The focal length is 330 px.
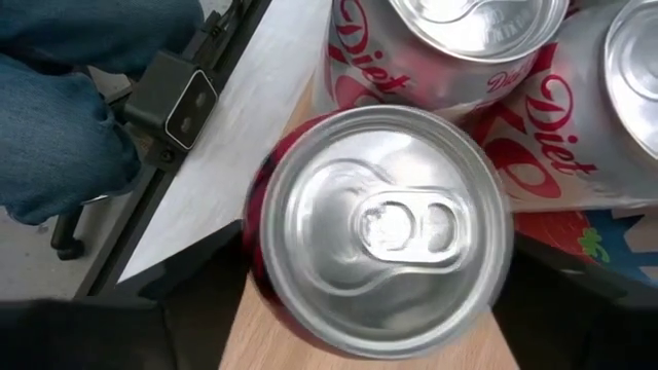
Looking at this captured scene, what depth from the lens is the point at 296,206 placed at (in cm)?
7.7

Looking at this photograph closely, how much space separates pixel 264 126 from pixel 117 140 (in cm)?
26.7

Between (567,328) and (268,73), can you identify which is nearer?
(567,328)

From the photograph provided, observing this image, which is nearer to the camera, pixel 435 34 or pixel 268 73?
pixel 435 34

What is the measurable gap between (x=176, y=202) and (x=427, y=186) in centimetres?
19.5

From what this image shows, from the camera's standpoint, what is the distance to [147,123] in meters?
0.182

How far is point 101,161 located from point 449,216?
1.376 ft

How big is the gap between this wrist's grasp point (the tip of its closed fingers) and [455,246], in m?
0.039

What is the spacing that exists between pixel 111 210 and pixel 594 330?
1.054 meters

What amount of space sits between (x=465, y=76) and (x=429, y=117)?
18 mm

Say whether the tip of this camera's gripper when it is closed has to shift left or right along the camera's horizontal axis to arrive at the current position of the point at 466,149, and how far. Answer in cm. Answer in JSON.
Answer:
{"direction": "right", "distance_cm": 2.2}

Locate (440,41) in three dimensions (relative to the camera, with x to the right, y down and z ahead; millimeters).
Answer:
(29, -36, 84)

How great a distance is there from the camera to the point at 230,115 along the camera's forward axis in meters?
0.241

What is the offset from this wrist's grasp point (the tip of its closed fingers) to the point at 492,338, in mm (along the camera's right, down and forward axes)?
(87, 72, 87)

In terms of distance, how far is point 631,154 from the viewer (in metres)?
0.086

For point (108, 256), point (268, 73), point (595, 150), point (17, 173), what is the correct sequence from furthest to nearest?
point (17, 173) → point (268, 73) → point (108, 256) → point (595, 150)

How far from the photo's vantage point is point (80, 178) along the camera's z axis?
36.8 cm

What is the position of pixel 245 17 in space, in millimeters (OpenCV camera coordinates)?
(-62, -127, 254)

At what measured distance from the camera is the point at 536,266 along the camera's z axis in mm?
77

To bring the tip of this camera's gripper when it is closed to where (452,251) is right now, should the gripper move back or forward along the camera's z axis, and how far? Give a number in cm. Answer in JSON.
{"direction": "back", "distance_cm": 3.4}

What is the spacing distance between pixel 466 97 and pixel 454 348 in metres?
0.161

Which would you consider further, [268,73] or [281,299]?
[268,73]

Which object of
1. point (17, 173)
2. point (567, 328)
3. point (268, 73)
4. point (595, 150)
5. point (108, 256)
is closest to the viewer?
point (567, 328)

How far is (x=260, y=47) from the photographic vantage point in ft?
0.824

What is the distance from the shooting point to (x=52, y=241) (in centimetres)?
82.0

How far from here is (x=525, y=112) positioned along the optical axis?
0.105 metres

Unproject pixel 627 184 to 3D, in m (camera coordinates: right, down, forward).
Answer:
(0.084, 0.000, 0.093)
